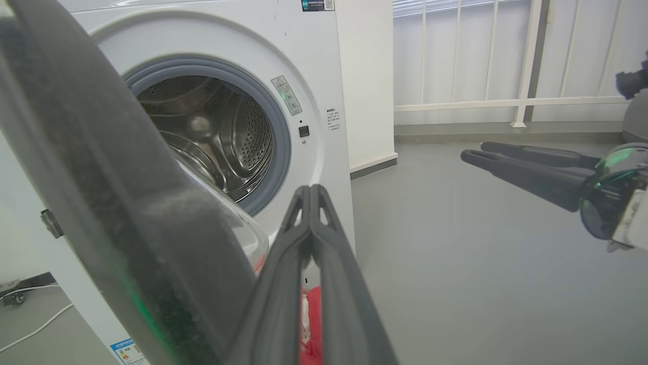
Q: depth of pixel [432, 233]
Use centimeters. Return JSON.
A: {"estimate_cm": 90.5}
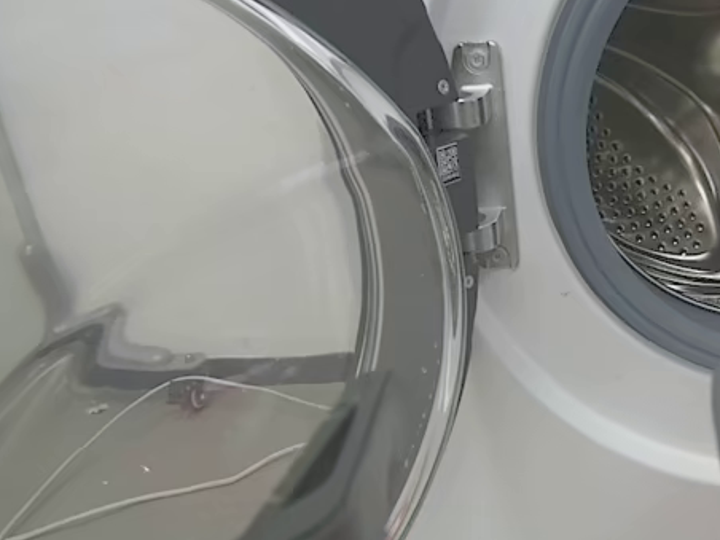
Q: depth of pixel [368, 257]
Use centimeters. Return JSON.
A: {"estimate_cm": 37.1}
